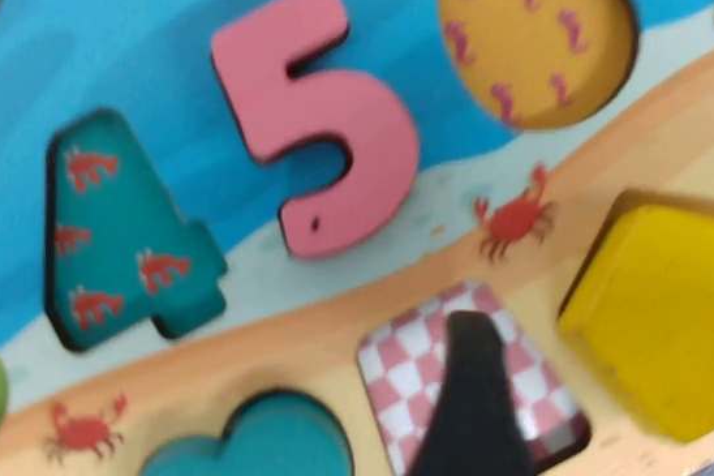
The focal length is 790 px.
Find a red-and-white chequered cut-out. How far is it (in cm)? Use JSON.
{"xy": [408, 352], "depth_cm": 13.6}
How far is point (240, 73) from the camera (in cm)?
12.3
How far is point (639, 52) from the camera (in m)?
0.129
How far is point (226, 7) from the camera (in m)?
0.127
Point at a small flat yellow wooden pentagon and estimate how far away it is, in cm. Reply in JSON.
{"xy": [680, 320], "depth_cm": 12.0}
